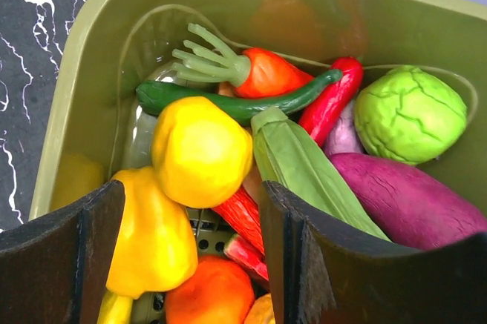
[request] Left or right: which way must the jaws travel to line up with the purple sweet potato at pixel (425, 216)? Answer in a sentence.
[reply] Relative to the end effector, the purple sweet potato at pixel (425, 216) falls on the right.
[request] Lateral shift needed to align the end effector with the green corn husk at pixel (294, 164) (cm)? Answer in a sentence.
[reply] The lateral offset of the green corn husk at pixel (294, 164) from the gripper fingertips is 6.0 cm right.
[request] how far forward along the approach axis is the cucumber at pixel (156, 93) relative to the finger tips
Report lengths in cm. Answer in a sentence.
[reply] Projected onto the approach axis, the distance from the fingertips to the cucumber at pixel (156, 93) comes to 11.8 cm.
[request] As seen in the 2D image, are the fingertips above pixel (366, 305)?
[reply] Yes.
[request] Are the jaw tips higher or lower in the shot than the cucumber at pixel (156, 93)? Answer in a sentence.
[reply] In the shot, the jaw tips appear lower than the cucumber at pixel (156, 93).
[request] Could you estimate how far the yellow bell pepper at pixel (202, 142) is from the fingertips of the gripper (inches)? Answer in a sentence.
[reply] The straight-line distance between the gripper tips and the yellow bell pepper at pixel (202, 142) is 1.7 in.
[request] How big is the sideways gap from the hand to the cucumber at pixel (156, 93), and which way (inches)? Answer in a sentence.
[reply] The lateral shift required before the jaws line up with the cucumber at pixel (156, 93) is 1.2 in left.
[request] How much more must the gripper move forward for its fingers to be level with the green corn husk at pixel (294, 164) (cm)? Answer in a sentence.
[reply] Along where the gripper points, the separation between its tips and the green corn husk at pixel (294, 164) is 3.3 cm.
